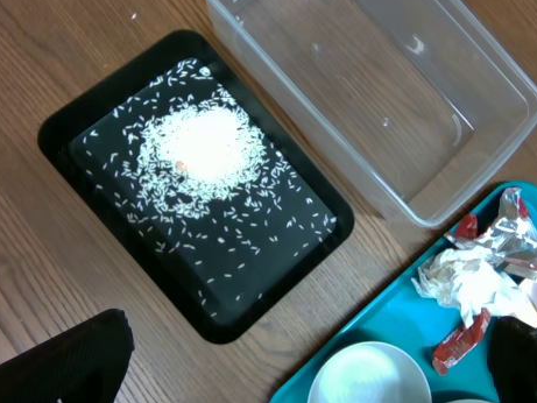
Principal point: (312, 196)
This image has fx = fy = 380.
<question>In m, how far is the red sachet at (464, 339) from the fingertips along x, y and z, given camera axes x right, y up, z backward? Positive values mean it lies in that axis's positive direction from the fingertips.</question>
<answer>[0.164, -0.119, -0.307]</answer>
